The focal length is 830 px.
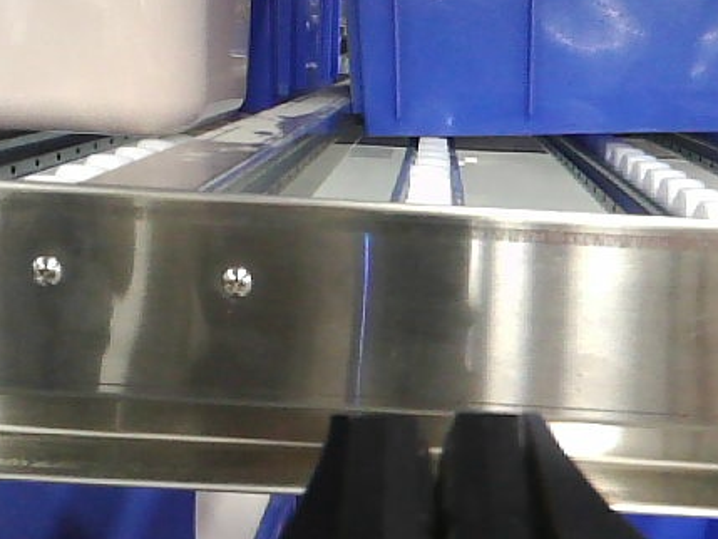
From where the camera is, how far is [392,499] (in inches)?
3.58

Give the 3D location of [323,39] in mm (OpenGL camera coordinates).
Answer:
(-43, 290, -1043)

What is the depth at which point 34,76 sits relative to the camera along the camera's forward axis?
0.51 m

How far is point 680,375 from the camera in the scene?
0.798 ft

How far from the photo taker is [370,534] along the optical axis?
85 millimetres

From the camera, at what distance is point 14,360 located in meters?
0.26

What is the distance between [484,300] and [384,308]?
30 mm

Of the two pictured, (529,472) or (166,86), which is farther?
(166,86)

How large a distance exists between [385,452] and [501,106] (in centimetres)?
54.6

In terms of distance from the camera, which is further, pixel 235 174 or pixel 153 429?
pixel 235 174

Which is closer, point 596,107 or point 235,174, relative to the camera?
point 235,174

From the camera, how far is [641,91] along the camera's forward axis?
60.0 cm

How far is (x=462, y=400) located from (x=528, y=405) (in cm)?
2.0

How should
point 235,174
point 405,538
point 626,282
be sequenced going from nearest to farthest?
point 405,538 < point 626,282 < point 235,174

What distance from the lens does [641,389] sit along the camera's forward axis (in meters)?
0.25

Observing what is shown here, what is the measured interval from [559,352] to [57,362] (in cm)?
15.2

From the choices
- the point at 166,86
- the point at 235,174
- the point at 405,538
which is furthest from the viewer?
the point at 166,86

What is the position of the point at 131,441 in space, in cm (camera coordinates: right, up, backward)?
(-7.0, -5.3, -26.8)

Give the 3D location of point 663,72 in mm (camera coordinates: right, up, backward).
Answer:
(224, 145, -592)

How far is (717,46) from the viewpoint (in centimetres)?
58.0

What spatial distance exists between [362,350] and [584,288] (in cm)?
6.9

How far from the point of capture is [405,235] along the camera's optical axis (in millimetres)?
239

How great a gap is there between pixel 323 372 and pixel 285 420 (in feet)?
0.07
